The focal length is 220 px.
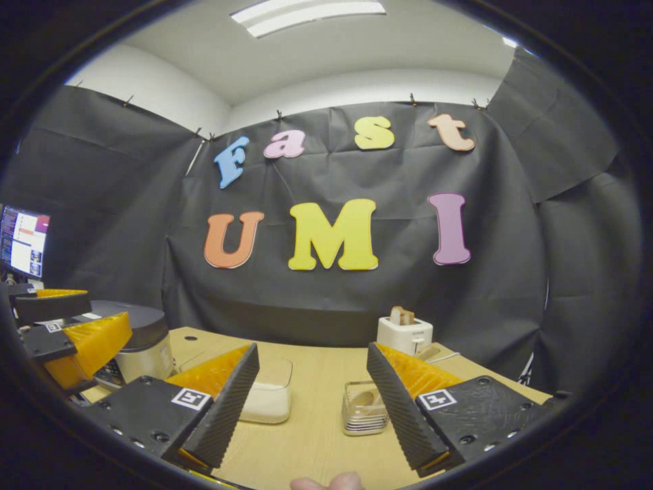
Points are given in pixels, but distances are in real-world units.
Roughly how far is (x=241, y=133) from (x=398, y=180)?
1.111m

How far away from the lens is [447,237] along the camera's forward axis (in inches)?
29.64

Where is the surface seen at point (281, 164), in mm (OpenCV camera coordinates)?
(-219, -477, 1073)

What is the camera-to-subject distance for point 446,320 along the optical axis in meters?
0.719

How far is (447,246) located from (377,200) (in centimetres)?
33.7

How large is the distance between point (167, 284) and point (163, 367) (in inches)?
35.82

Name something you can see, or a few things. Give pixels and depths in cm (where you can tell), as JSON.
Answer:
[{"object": "white toaster", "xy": [405, 333], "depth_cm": 54.3}, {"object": "clear chopstick holder", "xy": [364, 408]}]

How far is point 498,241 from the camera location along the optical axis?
699 mm

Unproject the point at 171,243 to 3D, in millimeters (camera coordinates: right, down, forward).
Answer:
(-857, -34, 1028)

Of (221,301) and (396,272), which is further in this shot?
(221,301)

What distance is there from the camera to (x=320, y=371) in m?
0.554

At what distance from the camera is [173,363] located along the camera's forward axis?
0.330 metres

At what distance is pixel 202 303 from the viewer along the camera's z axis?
940 mm

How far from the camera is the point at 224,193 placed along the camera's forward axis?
112.1 centimetres

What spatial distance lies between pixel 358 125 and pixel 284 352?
1.234 m

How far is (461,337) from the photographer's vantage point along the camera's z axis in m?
0.683
